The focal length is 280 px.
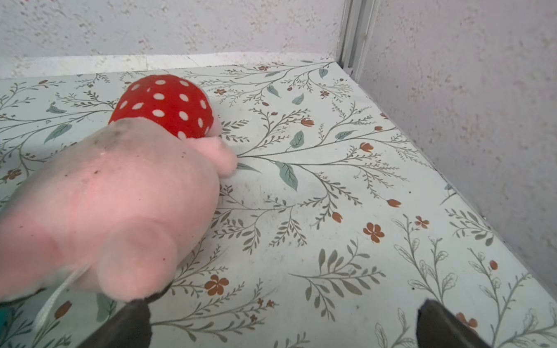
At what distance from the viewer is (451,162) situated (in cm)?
33.6

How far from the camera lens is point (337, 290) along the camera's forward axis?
194 millimetres

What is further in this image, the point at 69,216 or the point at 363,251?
the point at 363,251

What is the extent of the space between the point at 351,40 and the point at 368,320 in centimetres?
42.1

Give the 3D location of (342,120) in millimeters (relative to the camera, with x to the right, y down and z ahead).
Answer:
(80, -62, 336)

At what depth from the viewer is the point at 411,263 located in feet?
0.689

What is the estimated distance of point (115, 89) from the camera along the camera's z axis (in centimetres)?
35.7

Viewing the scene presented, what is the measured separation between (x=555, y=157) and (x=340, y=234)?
7.78 inches

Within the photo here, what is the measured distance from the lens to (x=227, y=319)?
17.9 cm

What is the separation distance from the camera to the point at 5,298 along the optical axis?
12.0 cm

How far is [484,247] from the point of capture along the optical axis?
0.221 meters

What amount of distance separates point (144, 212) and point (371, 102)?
0.318 meters

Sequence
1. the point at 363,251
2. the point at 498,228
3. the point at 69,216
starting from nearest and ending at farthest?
the point at 69,216
the point at 363,251
the point at 498,228

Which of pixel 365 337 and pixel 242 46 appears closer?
pixel 365 337

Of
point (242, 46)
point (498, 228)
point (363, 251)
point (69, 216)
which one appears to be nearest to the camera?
point (69, 216)

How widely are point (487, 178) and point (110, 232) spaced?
0.345 m

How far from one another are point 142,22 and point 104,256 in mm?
382

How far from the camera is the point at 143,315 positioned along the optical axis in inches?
3.69

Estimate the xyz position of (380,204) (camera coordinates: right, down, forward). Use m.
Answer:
(0.091, 0.025, 0.247)

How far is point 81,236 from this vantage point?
134 mm

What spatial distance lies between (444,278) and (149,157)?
0.214 metres

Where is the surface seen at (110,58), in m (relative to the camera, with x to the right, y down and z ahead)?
(-0.254, -0.165, 0.418)

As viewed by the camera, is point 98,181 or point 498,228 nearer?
point 98,181
